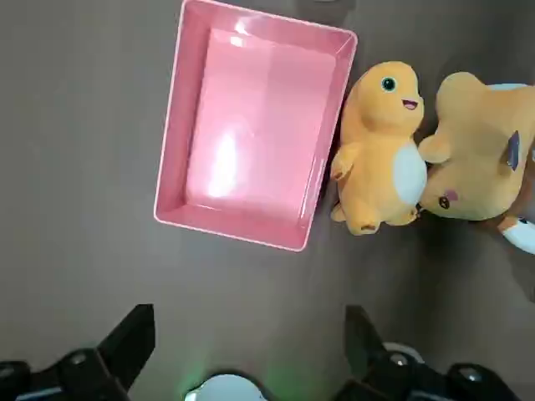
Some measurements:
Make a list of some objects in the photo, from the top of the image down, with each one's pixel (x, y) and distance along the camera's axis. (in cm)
- pink plastic tray: [256, 98], 54.7 cm
- tan plush toy: [480, 149], 43.4 cm
- yellow dinosaur plush toy: [379, 169], 45.2 cm

